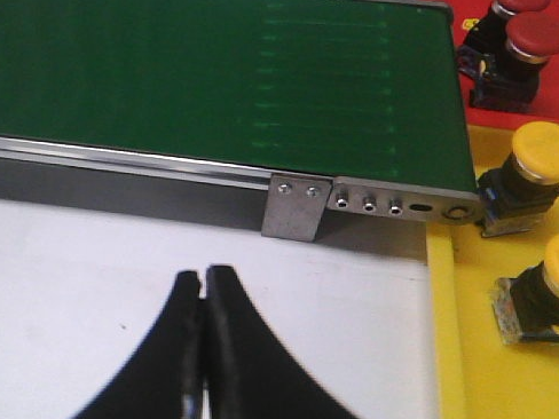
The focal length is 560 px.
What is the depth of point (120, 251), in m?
0.347
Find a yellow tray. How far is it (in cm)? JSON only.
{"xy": [505, 394], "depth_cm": 30.2}
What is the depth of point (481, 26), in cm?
40.2
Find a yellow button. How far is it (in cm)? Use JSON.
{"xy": [541, 143], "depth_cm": 29.9}
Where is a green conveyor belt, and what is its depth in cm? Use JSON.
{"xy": [306, 85], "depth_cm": 33.5}
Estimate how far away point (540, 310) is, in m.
0.290
